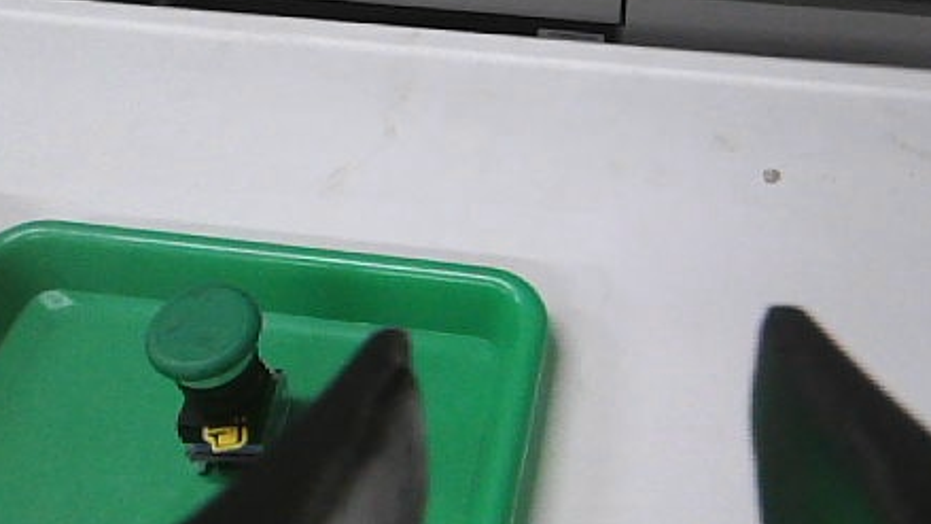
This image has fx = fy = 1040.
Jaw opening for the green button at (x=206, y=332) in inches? 1.4 in
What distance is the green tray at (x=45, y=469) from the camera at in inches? 16.0 in
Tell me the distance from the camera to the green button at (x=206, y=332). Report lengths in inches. 14.2 in
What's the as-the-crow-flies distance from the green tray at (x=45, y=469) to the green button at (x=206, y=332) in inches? 4.3 in
